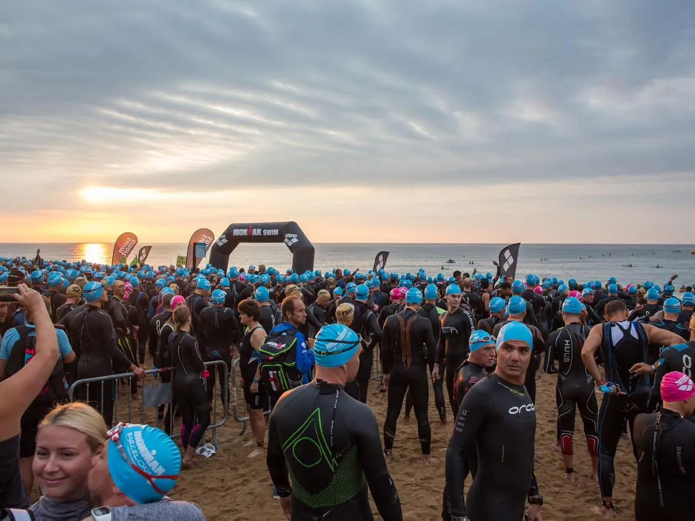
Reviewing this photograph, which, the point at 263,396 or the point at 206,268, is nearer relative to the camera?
the point at 263,396

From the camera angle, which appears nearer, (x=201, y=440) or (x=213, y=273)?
(x=201, y=440)

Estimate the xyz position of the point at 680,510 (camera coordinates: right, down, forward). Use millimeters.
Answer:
(2395, 1803, 3554)

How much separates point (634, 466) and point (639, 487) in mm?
2979

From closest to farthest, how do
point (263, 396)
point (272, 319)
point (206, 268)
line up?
point (263, 396)
point (272, 319)
point (206, 268)

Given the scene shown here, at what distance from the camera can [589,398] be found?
578cm

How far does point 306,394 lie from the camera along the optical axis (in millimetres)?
2880

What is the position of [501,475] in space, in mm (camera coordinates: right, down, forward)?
(996, 1399, 3180)

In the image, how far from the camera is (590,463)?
6.31 metres

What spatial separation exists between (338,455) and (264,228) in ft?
74.9

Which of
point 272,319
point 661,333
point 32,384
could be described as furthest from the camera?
point 272,319

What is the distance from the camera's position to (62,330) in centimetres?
510

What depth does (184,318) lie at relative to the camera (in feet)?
19.4

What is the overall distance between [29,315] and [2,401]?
2.53 metres

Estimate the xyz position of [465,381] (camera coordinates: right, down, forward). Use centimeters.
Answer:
(114, 118, 476)

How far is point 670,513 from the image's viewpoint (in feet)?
11.7

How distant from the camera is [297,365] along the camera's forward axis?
17.3 feet

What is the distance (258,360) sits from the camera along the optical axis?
6236 mm

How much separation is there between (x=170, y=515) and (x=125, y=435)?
0.32m

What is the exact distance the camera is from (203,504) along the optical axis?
17.1 feet

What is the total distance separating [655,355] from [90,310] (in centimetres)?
809

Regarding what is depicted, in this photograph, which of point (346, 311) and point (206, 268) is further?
point (206, 268)

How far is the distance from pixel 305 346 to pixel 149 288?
9.85 meters
